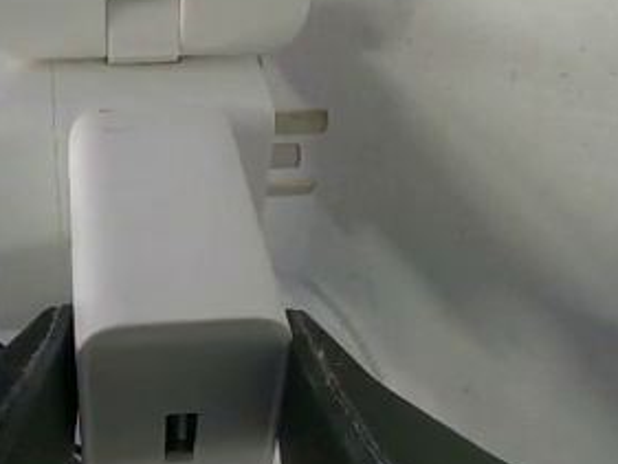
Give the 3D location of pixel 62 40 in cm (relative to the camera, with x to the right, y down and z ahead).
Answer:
(-4.6, -3.6, 15.8)

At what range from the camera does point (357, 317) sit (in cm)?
23.0

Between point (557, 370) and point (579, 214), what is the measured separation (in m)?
0.030

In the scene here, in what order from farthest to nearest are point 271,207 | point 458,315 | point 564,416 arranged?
point 271,207 > point 458,315 > point 564,416

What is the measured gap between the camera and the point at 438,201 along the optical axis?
0.185 m

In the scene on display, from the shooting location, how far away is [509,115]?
0.521 ft

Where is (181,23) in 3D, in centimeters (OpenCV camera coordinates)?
(-2.4, -3.9, 16.1)

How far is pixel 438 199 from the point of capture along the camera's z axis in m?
0.184

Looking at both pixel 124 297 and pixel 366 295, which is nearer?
pixel 124 297

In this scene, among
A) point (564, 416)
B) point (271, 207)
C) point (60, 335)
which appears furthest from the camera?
point (271, 207)

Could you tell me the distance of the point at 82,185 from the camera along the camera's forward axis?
0.141 metres

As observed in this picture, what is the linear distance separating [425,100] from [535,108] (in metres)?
0.035

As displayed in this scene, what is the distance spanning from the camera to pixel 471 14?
0.536 feet

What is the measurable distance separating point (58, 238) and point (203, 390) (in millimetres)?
57

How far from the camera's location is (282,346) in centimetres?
12.4

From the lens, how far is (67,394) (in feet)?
0.407

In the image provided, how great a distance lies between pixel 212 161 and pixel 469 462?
0.077m

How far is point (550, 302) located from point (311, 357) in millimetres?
56

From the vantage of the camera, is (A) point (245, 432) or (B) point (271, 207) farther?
(B) point (271, 207)

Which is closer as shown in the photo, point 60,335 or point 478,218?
point 60,335

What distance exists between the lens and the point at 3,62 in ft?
0.528

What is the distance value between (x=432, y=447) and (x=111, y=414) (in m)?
0.056

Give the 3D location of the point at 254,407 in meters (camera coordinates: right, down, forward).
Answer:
(-0.008, 0.026, 0.131)
